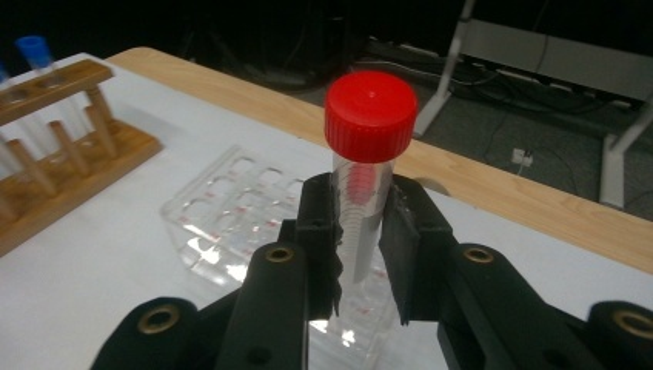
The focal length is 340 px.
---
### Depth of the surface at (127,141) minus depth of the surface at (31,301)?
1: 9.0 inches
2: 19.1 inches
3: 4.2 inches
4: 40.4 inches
3

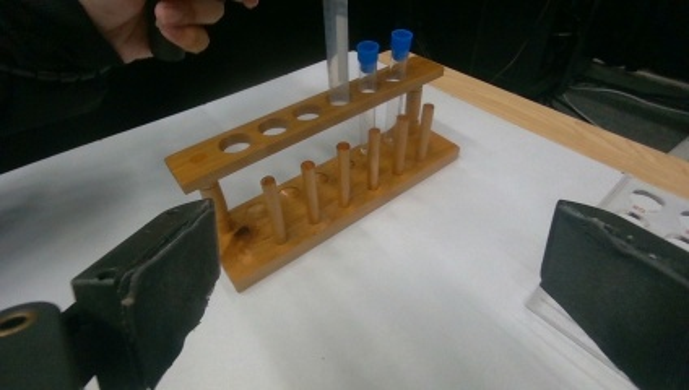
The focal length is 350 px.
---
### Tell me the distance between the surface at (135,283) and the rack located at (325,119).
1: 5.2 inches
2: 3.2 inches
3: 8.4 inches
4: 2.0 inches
3

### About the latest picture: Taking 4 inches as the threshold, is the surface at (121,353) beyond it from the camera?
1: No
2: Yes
1

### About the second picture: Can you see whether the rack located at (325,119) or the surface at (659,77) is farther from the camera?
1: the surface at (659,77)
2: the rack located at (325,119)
1

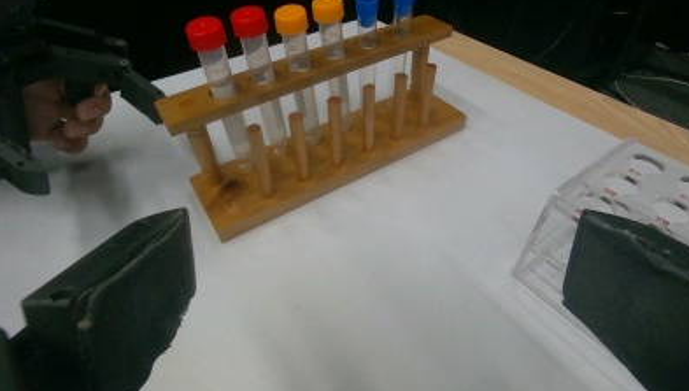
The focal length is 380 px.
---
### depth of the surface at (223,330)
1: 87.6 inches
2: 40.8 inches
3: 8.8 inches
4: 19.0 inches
3

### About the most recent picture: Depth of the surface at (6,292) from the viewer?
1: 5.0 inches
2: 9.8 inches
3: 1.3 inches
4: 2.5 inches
2

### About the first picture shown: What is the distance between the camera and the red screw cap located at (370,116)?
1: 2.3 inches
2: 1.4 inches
1

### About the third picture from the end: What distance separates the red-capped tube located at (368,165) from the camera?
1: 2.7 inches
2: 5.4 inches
1

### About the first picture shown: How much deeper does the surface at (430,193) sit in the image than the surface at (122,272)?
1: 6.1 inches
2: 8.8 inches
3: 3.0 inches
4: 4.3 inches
3

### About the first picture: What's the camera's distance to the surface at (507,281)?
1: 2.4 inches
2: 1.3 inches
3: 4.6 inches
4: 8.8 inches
1

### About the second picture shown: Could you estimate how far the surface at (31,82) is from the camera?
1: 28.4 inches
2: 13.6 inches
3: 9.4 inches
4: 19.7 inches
3

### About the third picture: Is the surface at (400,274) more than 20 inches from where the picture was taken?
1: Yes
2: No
2

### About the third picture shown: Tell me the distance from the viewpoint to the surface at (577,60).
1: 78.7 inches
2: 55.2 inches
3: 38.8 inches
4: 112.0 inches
2

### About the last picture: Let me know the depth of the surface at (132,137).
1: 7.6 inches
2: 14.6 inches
2

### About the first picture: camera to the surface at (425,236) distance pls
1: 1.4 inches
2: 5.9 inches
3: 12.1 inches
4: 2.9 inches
4

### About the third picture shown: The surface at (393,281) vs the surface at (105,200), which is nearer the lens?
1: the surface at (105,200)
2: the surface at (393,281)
2

